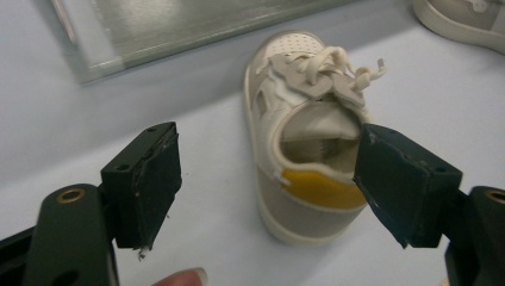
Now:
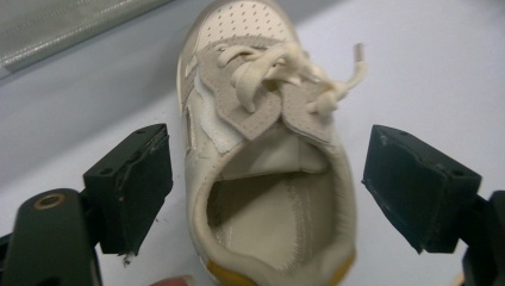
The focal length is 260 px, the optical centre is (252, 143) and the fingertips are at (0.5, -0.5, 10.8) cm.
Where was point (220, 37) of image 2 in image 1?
[283, 52]
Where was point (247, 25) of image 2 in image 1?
[300, 47]
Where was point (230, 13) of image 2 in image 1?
[288, 40]
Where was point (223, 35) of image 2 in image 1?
[284, 51]
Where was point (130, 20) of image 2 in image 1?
[209, 44]
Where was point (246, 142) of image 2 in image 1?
[310, 100]
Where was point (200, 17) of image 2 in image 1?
[266, 41]
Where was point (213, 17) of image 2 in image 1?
[276, 41]
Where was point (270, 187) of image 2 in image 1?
[313, 155]
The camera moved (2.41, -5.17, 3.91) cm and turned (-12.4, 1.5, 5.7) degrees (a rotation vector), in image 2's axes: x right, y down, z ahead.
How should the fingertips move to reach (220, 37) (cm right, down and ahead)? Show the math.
Match in image 1: (283, 52)
Lens distortion: small
With the camera's turn undone = (283, 52) rotated by (12.4, -1.5, -5.7) degrees = (266, -20)
Shift in y = -20 - 37 = -57 px
Pixels from centre = -20 - 143 = -163 px
Depth = (focal length * move down - pixels from centre * move ahead) / shift = (260 * (-5.17) - (-163) * 3.91) / (-57) = (-1344.2 - (-637.33)) / (-57) = -706.87 / (-57) = 12.4 cm
Right of the camera = (x - centre x) * depth / focal length = (220 - 252) * 12.4 / 260 = -1.5 cm
Down from the camera = (y - centre y) * depth / focal length = (37 - 143) * 12.4 / 260 = -5.1 cm
Offset = (right, down, depth) - fingertips = (-1.5, -5.1, 12.4) - (0.5, -0.5, 10.8) = (-2.0, -4.6, 1.6) cm
Between the fingers? no
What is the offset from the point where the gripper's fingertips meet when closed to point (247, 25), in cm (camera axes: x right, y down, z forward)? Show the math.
Match in image 1: (300, 47)
Lens distortion: small
With the camera's turn undone = (300, 47) rotated by (12.4, -1.5, -5.7) degrees = (284, -28)
Shift in y = -28 - 25 = -53 px
Pixels from centre = -28 - 143 = -171 px
Depth = (focal length * move down - pixels from centre * move ahead) / shift = (260 * (-5.17) - (-171) * 3.91) / (-53) = (-1344.2 - (-668.61)) / (-53) = -675.59 / (-53) = 12.7 cm
Right of the camera = (x - centre x) * depth / focal length = (247 - 252) * 12.7 / 260 = -0.2 cm
Down from the camera = (y - centre y) * depth / focal length = (25 - 143) * 12.7 / 260 = -5.8 cm
Offset = (right, down, depth) - fingertips = (-0.2, -5.8, 12.7) - (0.5, -0.5, 10.8) = (-0.7, -5.3, 1.9) cm
Between the fingers? no
